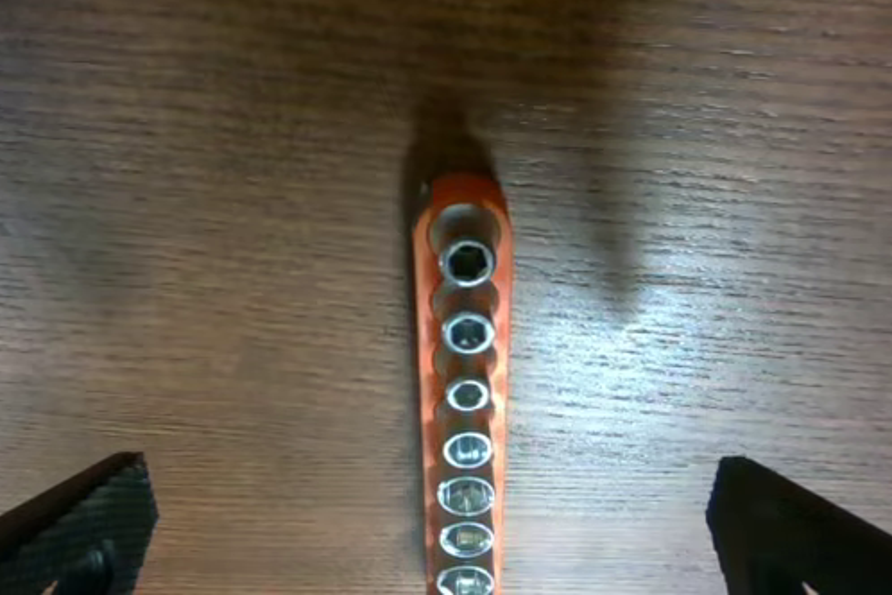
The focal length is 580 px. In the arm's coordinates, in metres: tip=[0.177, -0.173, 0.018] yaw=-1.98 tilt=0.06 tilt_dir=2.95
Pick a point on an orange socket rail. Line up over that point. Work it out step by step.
Orange socket rail: pixel (466, 396)
Where the gripper would land: (423, 418)
Gap right in the image ≈ 0.009 m
Gap up in the image ≈ 0.008 m
Image right, in the arm's axes = (cos(yaw), sin(yaw)) = (cos(-1.98), sin(-1.98)) = (-0.398, -0.917)
Image up, in the arm's axes = (-sin(yaw), cos(yaw)) = (0.917, -0.398)
Move = gap right · image right + gap up · image up = 0.009 · (-0.398, -0.917) + 0.008 · (0.917, -0.398) = (0.004, -0.011) m
Goal = tip + move = (0.177, -0.173) + (0.004, -0.011) = (0.181, -0.184) m
Distance to move = √(0.004² + (-0.011)²) = 0.012 m
Lined up to begin with (within 0.02 m)? 0.012 < 0.02, so yes
